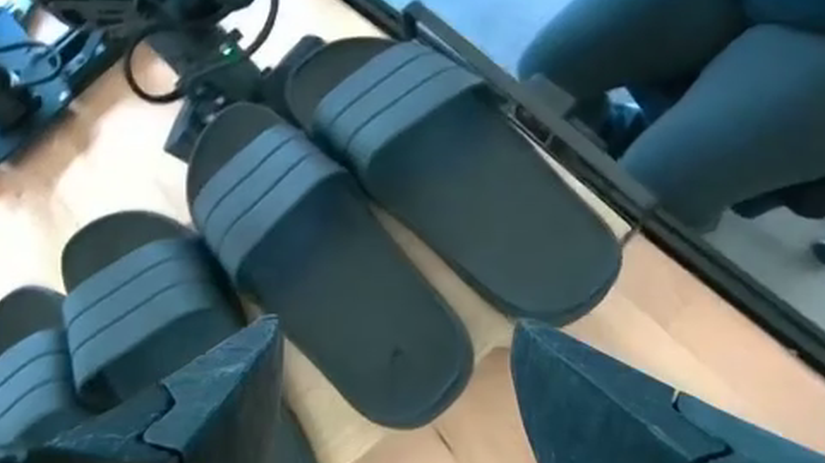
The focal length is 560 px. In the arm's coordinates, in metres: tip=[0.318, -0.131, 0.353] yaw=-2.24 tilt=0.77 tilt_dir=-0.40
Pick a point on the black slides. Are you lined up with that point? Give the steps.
Black slides: pixel (361, 273)
Where the gripper would land if lowered straight down: (478, 436)
Error right in the image ~ -0.051 m
Error up in the image ~ 0.079 m
Image right, in the arm's axes = (cos(yaw), sin(yaw)) = (cos(-2.24), sin(-2.24)) = (-0.620, -0.784)
Image up, in the arm's axes = (-sin(yaw), cos(yaw)) = (0.784, -0.620)
Move = error right * image right + error up * image up = -0.051 * (-0.620, -0.784) + 0.079 * (0.784, -0.620) = (0.094, -0.009) m
New position = tip + move = (0.318, -0.131) + (0.094, -0.009) = (0.412, -0.140) m
Distance to move = sqrt(0.094**2 + (-0.009)**2) = 0.094 m
Lined up (within 0.02 m)? 0.094 >= 0.02, so no
